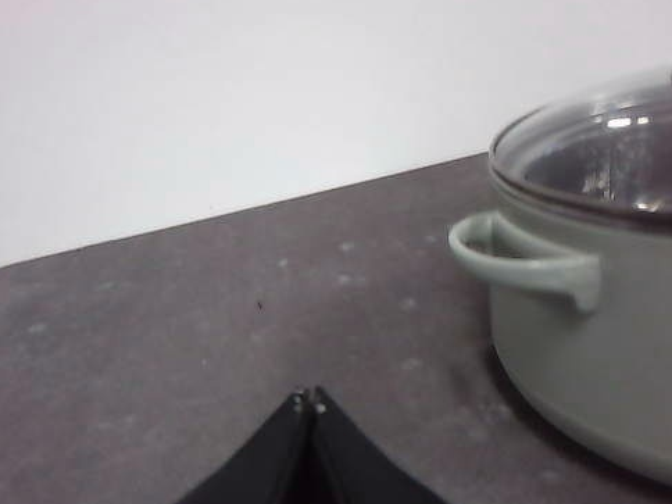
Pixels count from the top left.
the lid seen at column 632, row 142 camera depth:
15.1 in
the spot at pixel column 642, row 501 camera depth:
11.3 in
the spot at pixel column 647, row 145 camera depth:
15.1 in
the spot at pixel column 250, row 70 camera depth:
29.6 in
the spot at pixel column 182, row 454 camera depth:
14.7 in
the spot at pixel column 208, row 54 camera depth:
29.0 in
